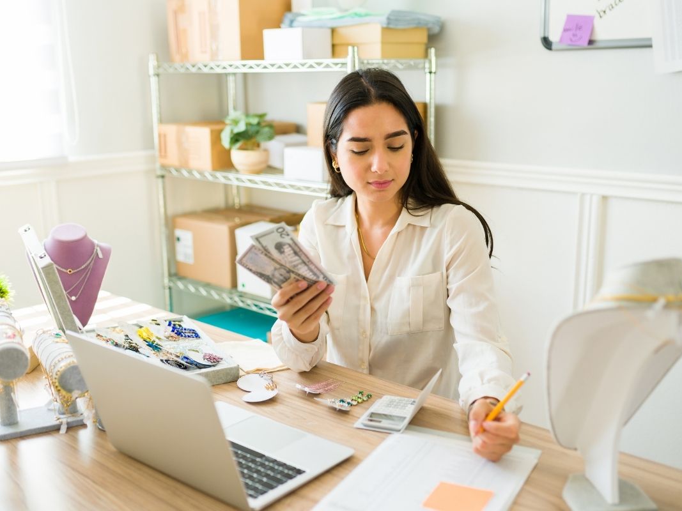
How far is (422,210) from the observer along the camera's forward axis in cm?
170

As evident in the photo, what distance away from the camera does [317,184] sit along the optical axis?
8.65ft

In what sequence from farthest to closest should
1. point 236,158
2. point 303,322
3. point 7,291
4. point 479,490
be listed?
1. point 236,158
2. point 7,291
3. point 303,322
4. point 479,490

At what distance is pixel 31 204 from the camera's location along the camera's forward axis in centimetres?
284

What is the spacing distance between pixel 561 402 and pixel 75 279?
3.81 feet

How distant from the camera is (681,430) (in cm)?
229

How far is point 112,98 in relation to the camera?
302 centimetres

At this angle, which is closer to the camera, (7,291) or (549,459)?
(549,459)

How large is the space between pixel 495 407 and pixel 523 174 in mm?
1437

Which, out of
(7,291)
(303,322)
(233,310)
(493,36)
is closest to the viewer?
(303,322)

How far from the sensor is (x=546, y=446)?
116 cm

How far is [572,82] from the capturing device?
2316 millimetres

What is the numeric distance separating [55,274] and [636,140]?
1803 millimetres

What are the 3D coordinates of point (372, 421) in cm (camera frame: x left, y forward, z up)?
(-6, 124, -30)

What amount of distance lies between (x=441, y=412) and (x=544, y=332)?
1.36 metres

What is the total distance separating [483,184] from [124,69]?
1.66 meters

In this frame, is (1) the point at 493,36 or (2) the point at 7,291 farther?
(1) the point at 493,36

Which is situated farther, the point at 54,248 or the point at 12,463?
the point at 54,248

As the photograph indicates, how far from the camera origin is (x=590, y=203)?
7.67ft

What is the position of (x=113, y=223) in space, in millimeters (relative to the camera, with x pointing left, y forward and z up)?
(1037, 3142, 144)

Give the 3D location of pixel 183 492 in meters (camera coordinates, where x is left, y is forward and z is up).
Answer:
(0.24, 1.05, -0.36)

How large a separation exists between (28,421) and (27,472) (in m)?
0.17

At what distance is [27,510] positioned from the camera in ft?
3.31
